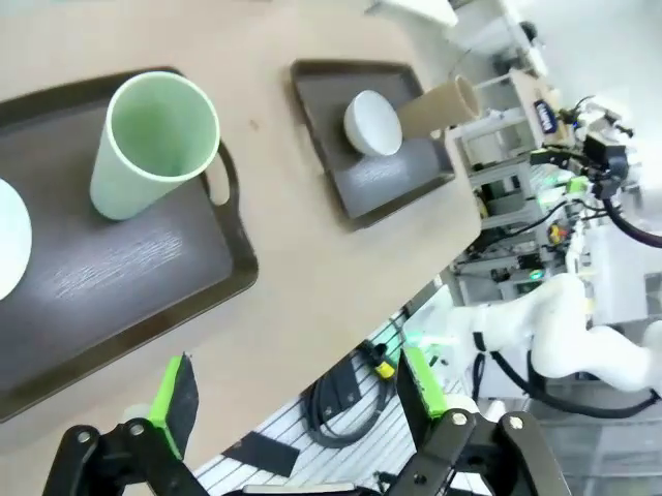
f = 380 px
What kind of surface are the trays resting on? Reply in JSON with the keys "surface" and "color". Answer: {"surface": "table", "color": "light tan"}
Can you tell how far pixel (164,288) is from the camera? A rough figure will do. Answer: ~38 centimetres
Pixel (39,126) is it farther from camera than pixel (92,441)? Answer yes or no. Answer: yes
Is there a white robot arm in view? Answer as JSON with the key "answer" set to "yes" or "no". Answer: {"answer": "yes"}
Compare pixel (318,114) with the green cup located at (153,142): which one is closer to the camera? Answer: the green cup located at (153,142)
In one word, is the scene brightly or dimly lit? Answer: Brightly
